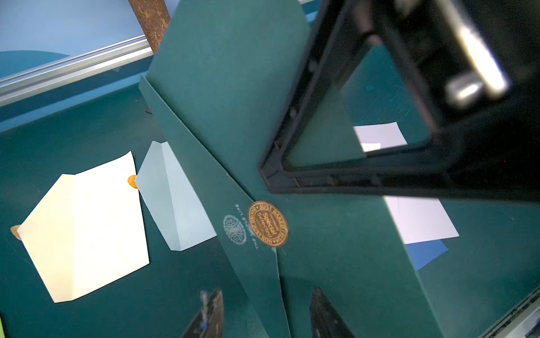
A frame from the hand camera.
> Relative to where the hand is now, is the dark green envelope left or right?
left
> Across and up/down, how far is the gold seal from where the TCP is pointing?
Go 0.1 cm to the right and 1.8 cm up.
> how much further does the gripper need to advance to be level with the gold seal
Roughly 2.7 cm.
